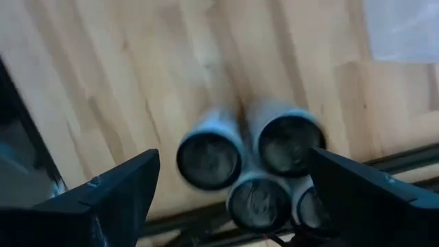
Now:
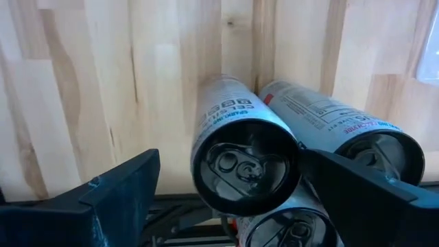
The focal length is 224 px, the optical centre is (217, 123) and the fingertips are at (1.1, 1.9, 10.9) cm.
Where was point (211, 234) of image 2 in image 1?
[236, 235]
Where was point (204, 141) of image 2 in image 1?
[177, 152]
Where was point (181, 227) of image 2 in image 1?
[212, 228]
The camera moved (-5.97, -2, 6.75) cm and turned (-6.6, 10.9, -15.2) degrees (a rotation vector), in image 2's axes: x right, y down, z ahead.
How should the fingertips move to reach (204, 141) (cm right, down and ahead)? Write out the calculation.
Match in image 1: (177, 152)
Lens distortion: small
Without the rotation = (177, 152) rotated by (6.6, -10.9, 15.2) degrees = (129, 109)
Disparity in x = 129 − 204 = -75 px
Pixels from centre = 129 − 217 = -88 px
Depth = (focal length × move right − pixels from centre × move ahead) ÷ disparity = (224 × (-5.97) − (-88) × 6.75) ÷ (-75) = (-1337.28 − (-594)) ÷ (-75) = -743.28 ÷ (-75) = 9.9 cm
Right of the camera = (x − centre x) × depth ÷ focal length = (204 − 217) × 9.9 ÷ 224 = -0.6 cm
Down from the camera = (y − centre y) × depth ÷ focal length = (141 − 123) × 9.9 ÷ 224 = 0.8 cm
Offset = (right, down, depth) − fingertips = (-0.6, 0.8, 9.9) − (1.1, 1.9, 10.9) = (-1.7, -1.1, -1.0) cm
Between the fingers? maybe
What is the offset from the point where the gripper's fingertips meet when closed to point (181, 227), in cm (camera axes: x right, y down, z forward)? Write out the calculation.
Match in image 1: (212, 228)
Lens distortion: small
Without the rotation = (212, 228) rotated by (6.6, -10.9, 15.2) degrees = (146, 191)
Disparity in y = 191 − 227 = -36 px
Pixels from centre = 191 − 123 = 68 px
Depth = (focal length × move down − pixels from centre × move ahead) ÷ disparity = (224 × (-2) − 68 × 6.75) ÷ (-36) = (-448 − 459) ÷ (-36) = -907 ÷ (-36) = 25.2 cm
Right of the camera = (x − centre x) × depth ÷ focal length = (181 − 217) × 25.2 ÷ 224 = -4.0 cm
Down from the camera = (y − centre y) × depth ÷ focal length = (227 − 123) × 25.2 ÷ 224 = 11.7 cm
Offset = (right, down, depth) − fingertips = (-4.0, 11.7, 25.2) − (1.1, 1.9, 10.9) = (-5.1, 9.8, 14.3) cm
Between the fingers? no
